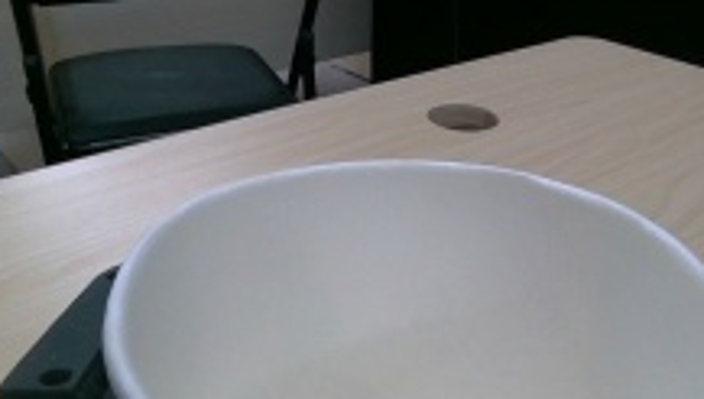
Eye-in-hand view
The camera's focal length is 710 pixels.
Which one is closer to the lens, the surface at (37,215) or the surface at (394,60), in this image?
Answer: the surface at (37,215)
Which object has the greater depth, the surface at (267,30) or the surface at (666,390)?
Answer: the surface at (267,30)
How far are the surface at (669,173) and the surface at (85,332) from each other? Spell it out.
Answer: forty-two centimetres
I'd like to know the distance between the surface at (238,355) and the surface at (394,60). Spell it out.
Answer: one hundred fifty-five centimetres
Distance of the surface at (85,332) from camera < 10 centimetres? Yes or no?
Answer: yes
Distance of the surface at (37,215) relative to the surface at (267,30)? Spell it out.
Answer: one hundred thirty-four centimetres
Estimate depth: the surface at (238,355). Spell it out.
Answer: nine centimetres
